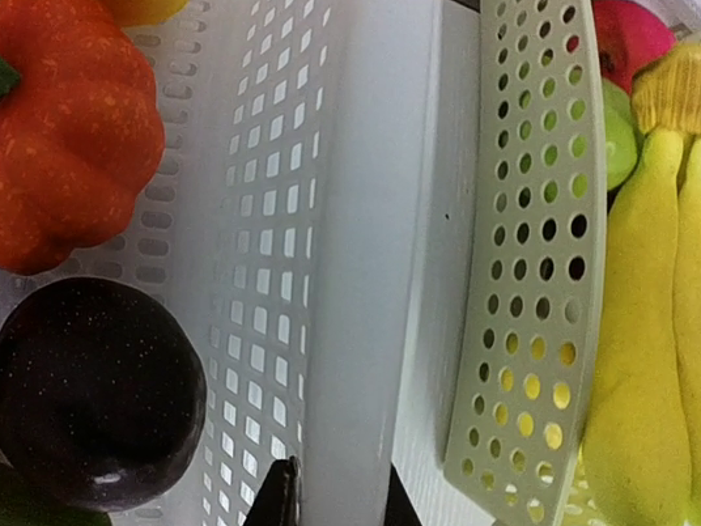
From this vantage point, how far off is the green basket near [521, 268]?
17.1 cm

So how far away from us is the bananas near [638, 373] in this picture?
12.5 cm

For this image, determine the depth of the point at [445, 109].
20.5 cm

